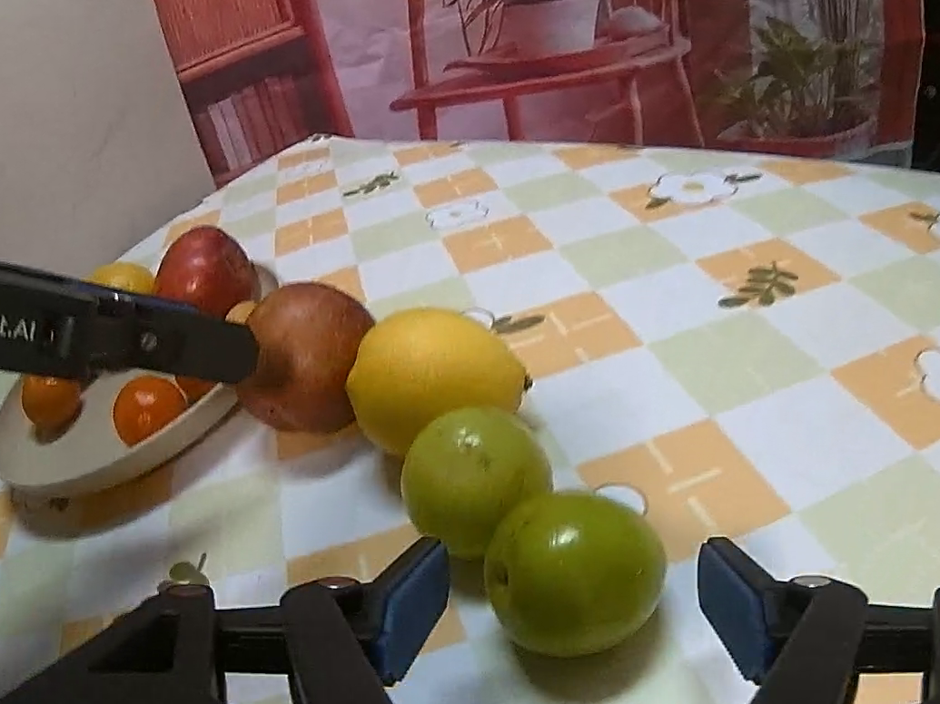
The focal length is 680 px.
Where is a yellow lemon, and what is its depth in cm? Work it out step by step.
Location: (424, 365)
Endpoints: (352, 403), (502, 342)
Size in the image = sqrt((502 - 352)**2 + (403 - 342)**2) = 162 px
True size ~ 5.7 cm
Depth = focal length * true size / size in the image = 680 * 5.7 / 162 = 23.9 cm
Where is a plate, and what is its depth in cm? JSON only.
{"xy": [15, 455], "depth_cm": 27.1}
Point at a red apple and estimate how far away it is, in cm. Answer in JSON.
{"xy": [207, 270], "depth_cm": 30.9}
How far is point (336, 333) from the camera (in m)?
0.245
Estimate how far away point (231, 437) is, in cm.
28.0
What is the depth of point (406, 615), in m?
0.102
